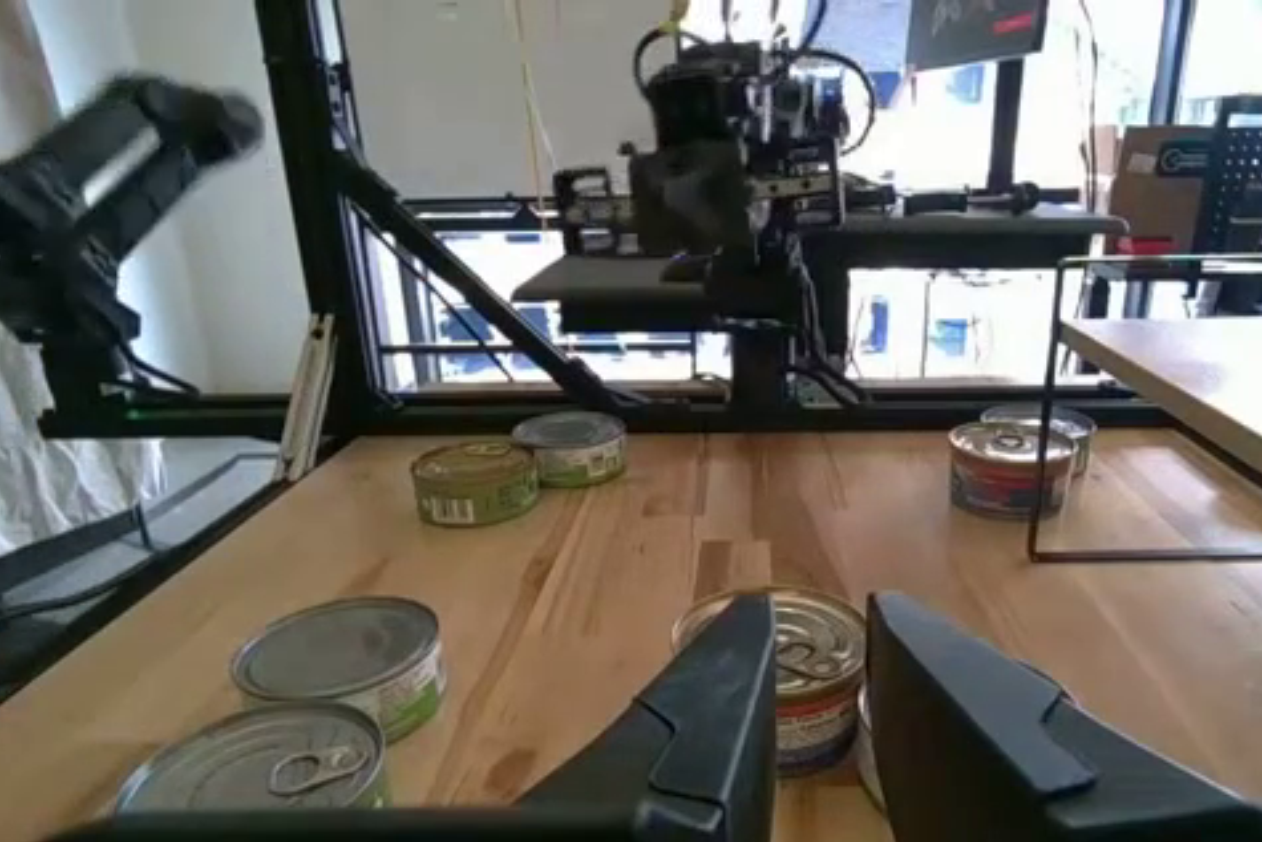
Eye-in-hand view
How far does the gold-lidded tin at pixel <476, 476> lie from the point of view of this shot? Use inches. Digits only.
22.9
Find the true width of the gold-lidded tin at pixel <476, 476>. Use inches. Digits only.
3.2
Give the 3D distance separating the gold-lidded tin at pixel <476, 476> and the shiny-lidded tin at pixel <352, 652>. Use inches. Digits only.
8.4
